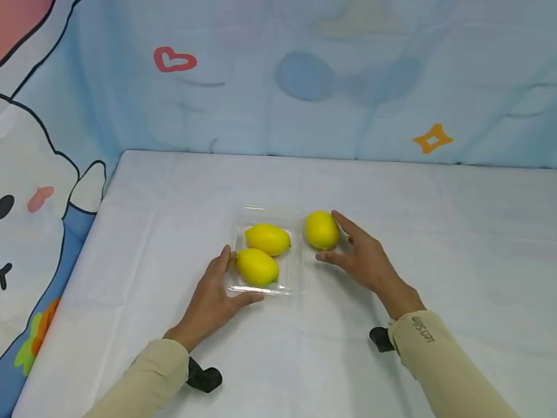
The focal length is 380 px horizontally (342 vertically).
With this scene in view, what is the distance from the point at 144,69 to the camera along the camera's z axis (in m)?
0.592

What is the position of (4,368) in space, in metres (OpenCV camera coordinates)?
(-0.366, 0.241, 0.461)

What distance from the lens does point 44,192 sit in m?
0.528

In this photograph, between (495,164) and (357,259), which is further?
(495,164)

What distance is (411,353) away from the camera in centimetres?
48.1

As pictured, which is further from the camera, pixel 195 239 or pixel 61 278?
pixel 195 239

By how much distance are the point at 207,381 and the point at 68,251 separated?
331 millimetres

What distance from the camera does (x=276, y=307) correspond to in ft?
2.039

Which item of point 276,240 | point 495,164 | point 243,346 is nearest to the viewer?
point 243,346

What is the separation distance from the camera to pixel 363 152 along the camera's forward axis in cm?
81.8

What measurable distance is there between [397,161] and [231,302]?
1.610ft

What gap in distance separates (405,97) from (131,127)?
51.6 centimetres

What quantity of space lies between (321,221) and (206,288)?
23.9 cm

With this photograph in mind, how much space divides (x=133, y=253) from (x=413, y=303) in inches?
17.70

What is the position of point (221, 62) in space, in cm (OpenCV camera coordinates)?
(-9.2, -26.6, 59.2)

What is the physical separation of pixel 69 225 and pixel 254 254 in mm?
330

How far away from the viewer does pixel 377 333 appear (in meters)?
0.571

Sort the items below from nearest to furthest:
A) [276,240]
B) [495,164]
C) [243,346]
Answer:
1. [243,346]
2. [276,240]
3. [495,164]

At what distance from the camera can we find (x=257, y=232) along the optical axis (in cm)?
63.8

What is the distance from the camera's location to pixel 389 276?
0.572 meters

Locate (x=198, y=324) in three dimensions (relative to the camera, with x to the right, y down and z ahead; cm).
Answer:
(-11.1, 17.7, 51.7)

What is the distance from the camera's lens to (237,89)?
0.646 metres
